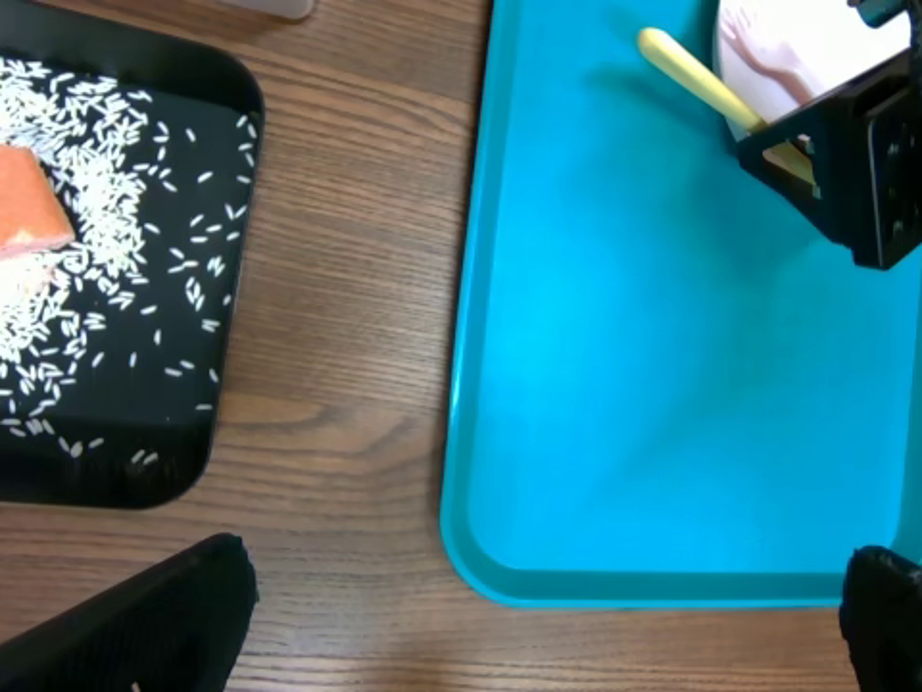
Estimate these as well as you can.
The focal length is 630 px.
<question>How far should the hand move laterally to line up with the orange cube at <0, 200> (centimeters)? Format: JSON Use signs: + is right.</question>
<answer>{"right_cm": -21}</answer>
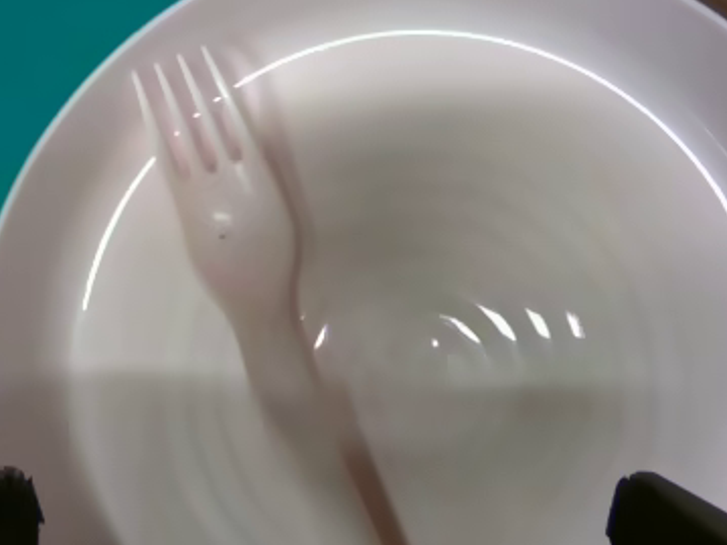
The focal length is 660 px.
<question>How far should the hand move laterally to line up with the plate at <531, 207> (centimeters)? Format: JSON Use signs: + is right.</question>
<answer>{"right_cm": 5}</answer>
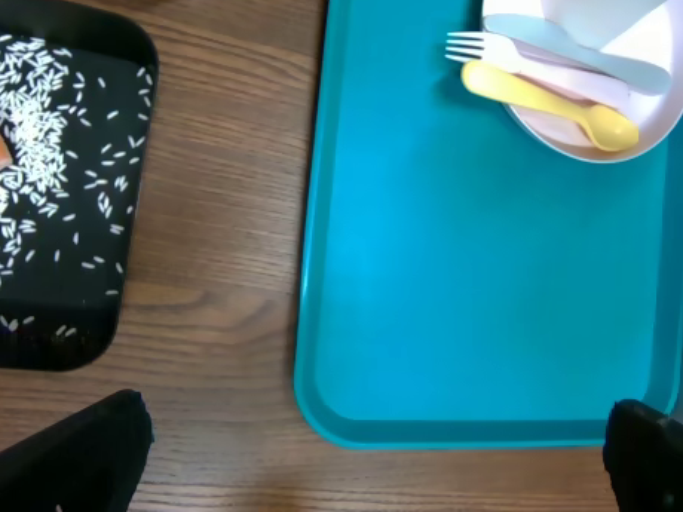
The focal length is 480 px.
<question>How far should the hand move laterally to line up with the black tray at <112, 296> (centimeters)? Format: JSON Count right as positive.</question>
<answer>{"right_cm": -16}</answer>
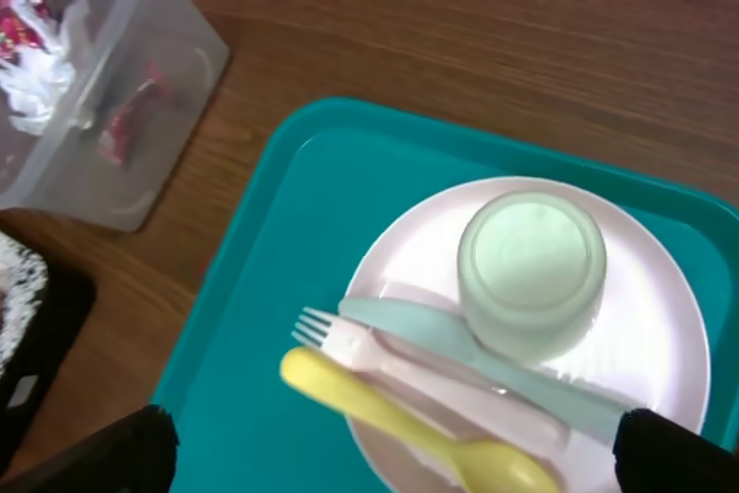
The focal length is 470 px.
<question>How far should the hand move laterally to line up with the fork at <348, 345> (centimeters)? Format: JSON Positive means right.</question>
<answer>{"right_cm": -3}</answer>
